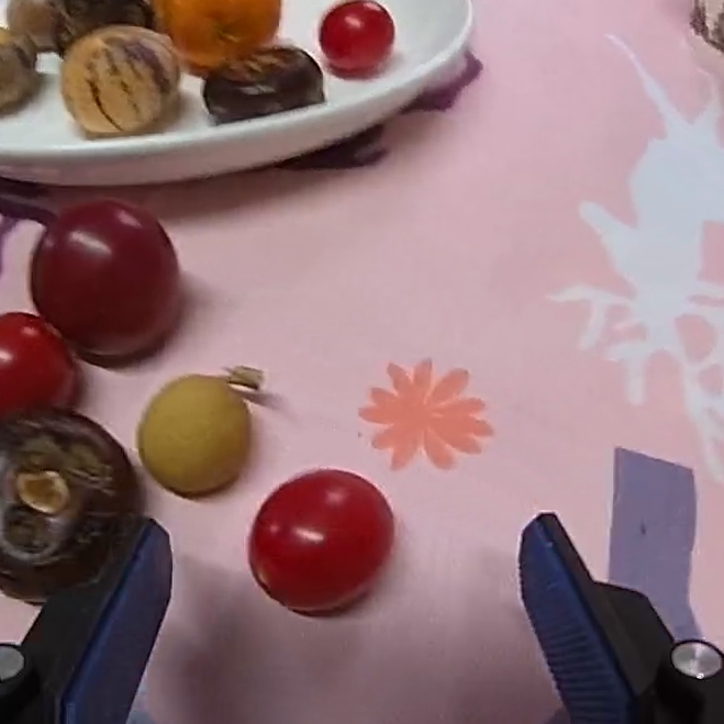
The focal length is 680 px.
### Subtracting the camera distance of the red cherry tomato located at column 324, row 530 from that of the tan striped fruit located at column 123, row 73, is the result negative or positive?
positive

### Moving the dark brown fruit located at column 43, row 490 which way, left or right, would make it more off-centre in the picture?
left

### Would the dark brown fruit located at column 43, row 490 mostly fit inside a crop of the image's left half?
yes

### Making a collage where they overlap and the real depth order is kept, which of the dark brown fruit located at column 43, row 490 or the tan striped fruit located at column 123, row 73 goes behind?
the tan striped fruit

